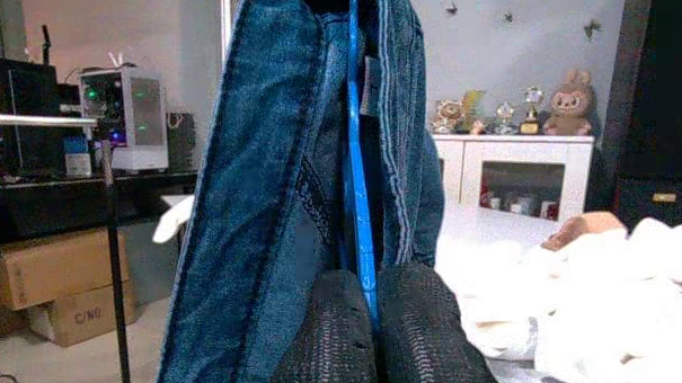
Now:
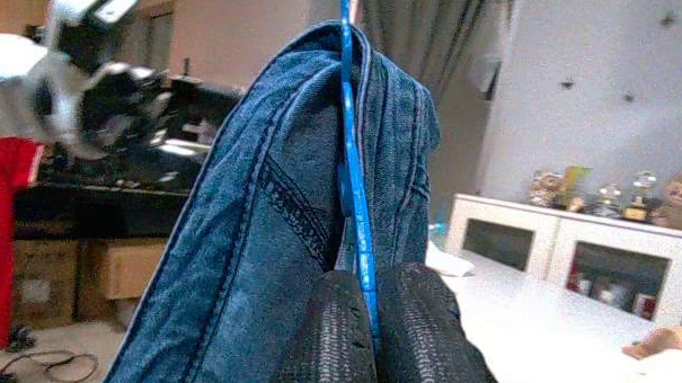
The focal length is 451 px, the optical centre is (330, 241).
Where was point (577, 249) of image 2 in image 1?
[484, 169]
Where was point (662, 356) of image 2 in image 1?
[577, 242]
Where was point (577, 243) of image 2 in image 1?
[484, 164]
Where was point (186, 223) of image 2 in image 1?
moved
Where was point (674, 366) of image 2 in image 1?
[588, 249]
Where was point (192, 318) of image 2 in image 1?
moved
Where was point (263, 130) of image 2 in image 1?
moved
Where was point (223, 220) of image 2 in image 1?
moved
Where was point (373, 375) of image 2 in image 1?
on the gripper
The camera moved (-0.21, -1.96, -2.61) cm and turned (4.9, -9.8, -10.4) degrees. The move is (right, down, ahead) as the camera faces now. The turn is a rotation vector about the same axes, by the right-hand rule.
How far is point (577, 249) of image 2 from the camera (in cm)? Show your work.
Match in image 1: (484, 169)
Lens distortion: small
Without the rotation = (484, 169) rotated by (-4.9, 9.8, 10.4) degrees = (582, 242)
Shift in y = 242 - 249 = -7 px, too small to triangulate
Depth by eye ~ 119.2 cm
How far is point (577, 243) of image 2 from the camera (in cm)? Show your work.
Match in image 1: (484, 164)
Lens distortion: small
Without the rotation = (484, 164) rotated by (-4.9, 9.8, 10.4) degrees = (583, 237)
Shift in x = 583 - 577 = 6 px, too small to triangulate
Depth by eye ~ 119.6 cm
